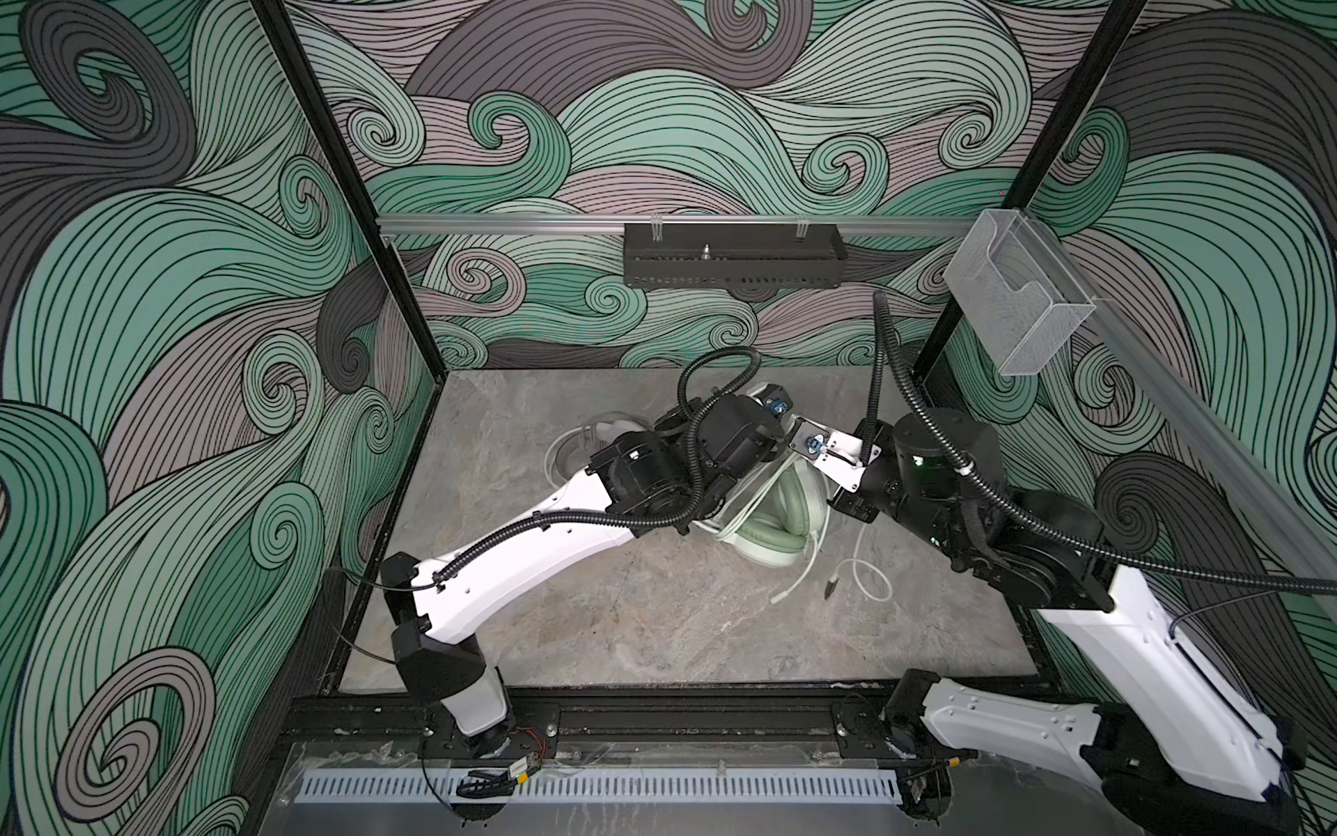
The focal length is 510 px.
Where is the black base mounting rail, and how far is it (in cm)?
(555, 727), 74.5 cm
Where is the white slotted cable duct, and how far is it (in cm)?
(851, 782), 71.2 cm
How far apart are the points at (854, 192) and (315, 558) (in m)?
1.154
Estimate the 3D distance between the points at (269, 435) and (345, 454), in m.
0.179
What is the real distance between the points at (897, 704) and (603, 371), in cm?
89.0
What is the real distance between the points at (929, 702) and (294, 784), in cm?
86.0
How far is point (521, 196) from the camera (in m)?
0.958
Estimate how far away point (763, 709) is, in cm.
78.5
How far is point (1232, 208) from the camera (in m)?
0.606
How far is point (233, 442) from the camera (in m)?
0.679
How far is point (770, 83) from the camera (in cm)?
82.1
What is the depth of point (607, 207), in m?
0.977
